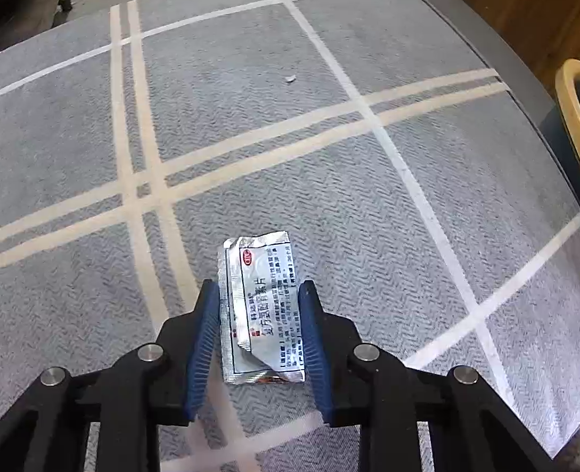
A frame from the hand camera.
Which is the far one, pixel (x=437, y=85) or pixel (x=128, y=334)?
Pixel (x=437, y=85).
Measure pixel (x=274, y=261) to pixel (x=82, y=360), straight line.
Approx. 9.2 cm.
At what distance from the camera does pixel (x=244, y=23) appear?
Approx. 18.8 cm.
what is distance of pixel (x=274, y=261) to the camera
Approx. 12.9 cm.
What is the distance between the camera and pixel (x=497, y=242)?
Approx. 14.7 cm.
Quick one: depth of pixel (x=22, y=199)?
Approx. 12.9 cm.
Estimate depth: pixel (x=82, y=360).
Approx. 10.9 cm.
